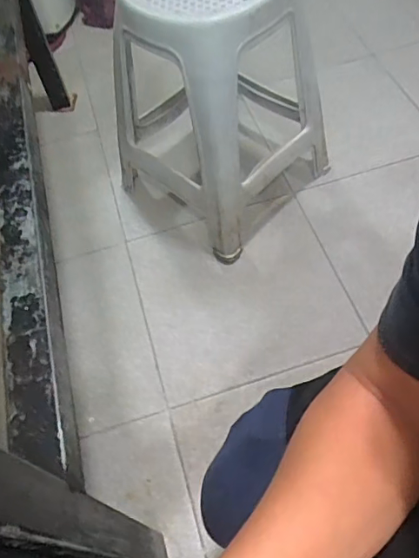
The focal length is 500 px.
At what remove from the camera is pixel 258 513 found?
13.95 inches

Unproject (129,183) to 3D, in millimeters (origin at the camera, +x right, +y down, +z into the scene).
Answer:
(-186, -221, 1145)

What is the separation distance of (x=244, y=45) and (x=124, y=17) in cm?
19.9

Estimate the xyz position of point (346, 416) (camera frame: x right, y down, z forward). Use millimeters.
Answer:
(103, 103, 372)

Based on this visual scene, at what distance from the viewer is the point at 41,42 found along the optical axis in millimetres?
1224

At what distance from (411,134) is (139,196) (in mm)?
686

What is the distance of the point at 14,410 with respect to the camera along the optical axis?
1.516 ft

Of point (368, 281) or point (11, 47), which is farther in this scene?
point (368, 281)

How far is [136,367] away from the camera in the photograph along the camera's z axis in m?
0.941

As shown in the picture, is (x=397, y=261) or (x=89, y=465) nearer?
(x=89, y=465)

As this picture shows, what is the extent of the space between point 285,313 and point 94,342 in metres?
0.382

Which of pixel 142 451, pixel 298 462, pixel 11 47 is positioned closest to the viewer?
pixel 298 462

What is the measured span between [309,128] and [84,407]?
0.711m

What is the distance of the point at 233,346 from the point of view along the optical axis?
0.941m

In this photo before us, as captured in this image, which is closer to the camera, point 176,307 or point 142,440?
point 142,440

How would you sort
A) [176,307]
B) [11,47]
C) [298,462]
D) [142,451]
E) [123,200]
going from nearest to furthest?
[298,462] < [11,47] < [142,451] < [176,307] < [123,200]

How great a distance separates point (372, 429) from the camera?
1.192ft

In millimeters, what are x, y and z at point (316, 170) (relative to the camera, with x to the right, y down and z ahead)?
(246, -249, 1127)

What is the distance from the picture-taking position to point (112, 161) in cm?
121.7

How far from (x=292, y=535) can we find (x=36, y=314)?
324mm

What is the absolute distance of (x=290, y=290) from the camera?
1008mm

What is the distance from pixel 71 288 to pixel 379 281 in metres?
0.644

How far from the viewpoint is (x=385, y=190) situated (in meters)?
1.095
